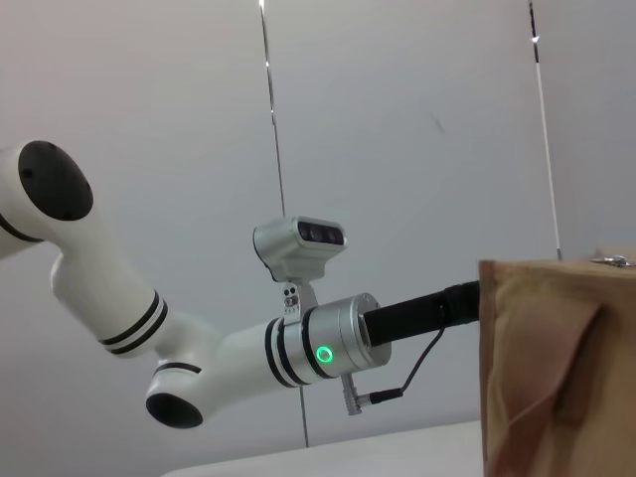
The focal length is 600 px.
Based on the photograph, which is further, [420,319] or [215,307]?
[215,307]

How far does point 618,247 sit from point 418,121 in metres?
0.325

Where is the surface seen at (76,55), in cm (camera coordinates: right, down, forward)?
(-33.2, -24.7, 81.1)

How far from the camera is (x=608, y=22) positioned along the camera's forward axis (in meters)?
0.824

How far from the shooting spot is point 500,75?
35.00 inches

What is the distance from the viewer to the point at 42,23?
80.6cm

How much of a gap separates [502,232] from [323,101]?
0.323 m

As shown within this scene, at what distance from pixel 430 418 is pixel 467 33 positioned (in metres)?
0.564

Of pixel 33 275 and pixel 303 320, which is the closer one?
pixel 303 320

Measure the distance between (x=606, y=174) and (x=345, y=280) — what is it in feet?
1.279

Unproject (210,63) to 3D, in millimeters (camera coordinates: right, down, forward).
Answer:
(-158, -244, 834)

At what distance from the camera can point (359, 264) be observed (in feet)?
2.835

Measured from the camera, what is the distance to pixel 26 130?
0.798 m

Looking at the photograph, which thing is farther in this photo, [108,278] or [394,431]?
[394,431]

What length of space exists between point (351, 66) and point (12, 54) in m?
0.453

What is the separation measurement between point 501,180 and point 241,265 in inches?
15.69

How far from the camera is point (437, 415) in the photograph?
2.882 ft

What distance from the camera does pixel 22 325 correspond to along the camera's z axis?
0.790 metres

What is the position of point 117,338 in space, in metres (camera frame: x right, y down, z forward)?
(-0.171, 0.081, 0.500)

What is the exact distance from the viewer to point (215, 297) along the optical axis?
0.834 meters

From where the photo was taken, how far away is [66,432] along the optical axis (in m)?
0.795
